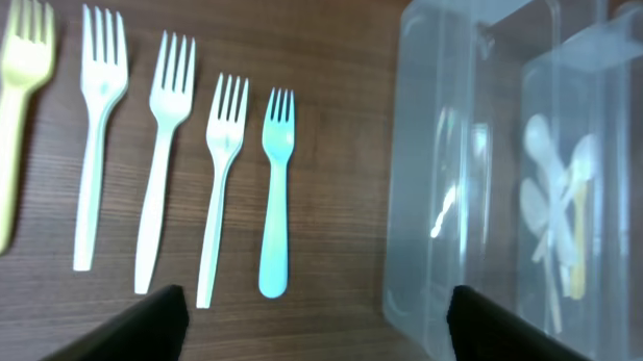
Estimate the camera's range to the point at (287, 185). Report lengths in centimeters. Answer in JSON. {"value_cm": 27.0}
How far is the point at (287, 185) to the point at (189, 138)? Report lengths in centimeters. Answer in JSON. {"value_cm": 8.1}
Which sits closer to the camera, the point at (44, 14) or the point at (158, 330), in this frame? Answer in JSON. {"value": "point at (158, 330)"}
